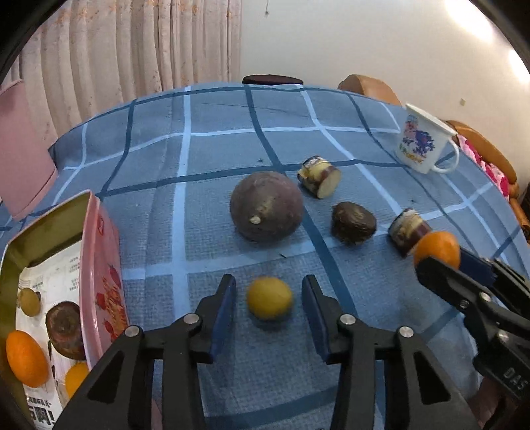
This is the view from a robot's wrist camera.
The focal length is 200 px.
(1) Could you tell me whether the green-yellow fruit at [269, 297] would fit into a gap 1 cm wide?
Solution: No
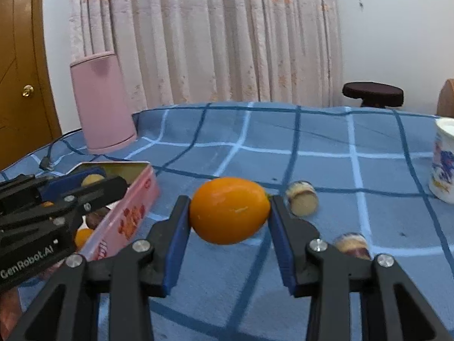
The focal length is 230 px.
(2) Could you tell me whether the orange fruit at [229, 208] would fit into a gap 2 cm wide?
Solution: No
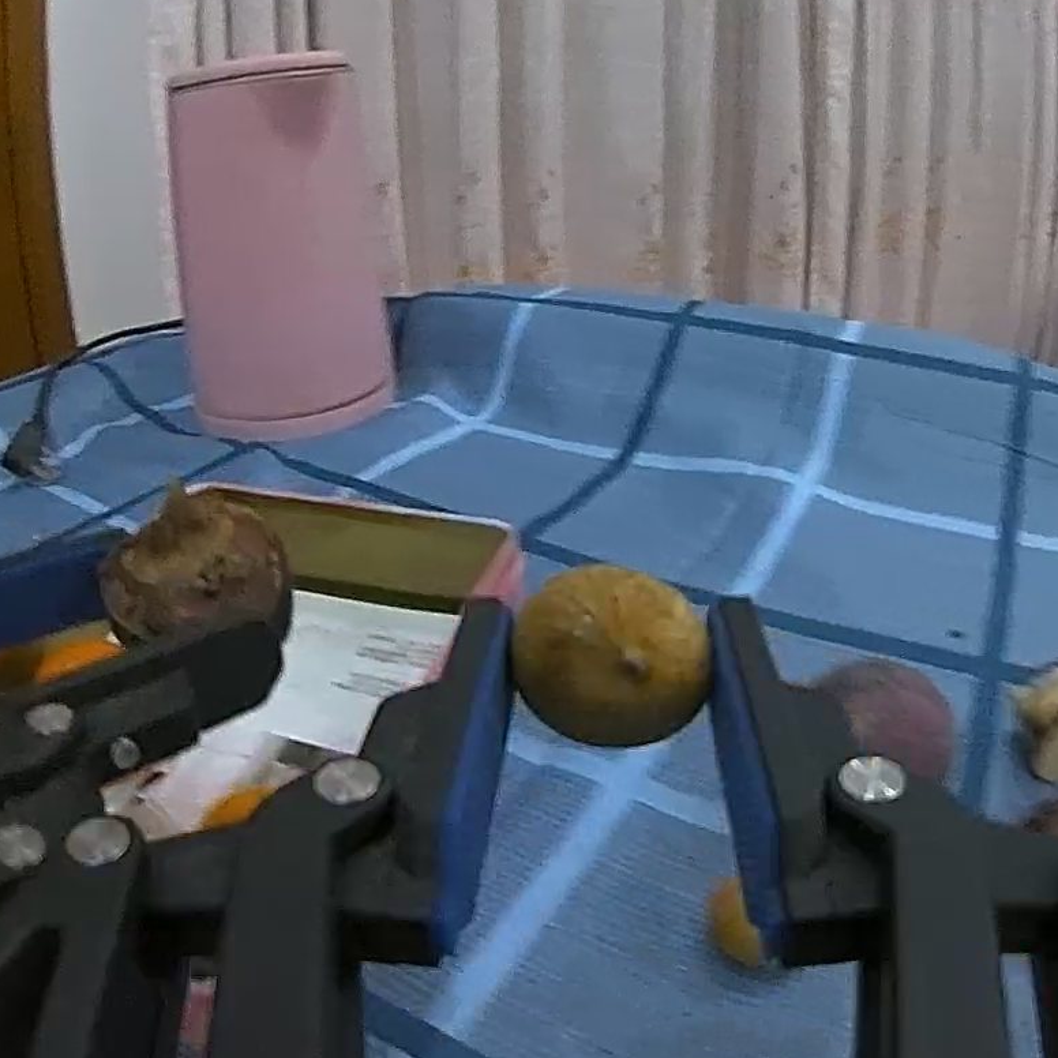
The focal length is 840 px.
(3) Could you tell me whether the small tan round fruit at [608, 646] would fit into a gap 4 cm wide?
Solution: Yes
